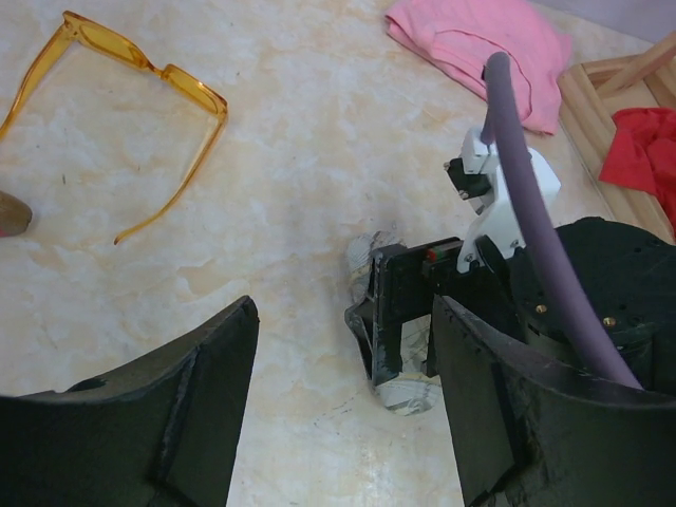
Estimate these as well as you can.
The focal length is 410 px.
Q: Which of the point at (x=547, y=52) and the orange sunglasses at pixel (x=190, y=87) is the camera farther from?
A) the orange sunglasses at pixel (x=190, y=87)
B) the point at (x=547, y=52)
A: B
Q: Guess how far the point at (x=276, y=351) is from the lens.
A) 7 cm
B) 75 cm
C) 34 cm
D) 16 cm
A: C
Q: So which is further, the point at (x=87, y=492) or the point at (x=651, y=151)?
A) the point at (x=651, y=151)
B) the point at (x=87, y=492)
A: A
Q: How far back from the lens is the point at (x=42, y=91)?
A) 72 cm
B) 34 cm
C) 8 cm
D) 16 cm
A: B
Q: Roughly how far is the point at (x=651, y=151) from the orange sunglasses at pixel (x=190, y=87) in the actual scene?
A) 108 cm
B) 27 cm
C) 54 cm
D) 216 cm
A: C
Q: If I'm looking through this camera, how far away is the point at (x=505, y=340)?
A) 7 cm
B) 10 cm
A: B
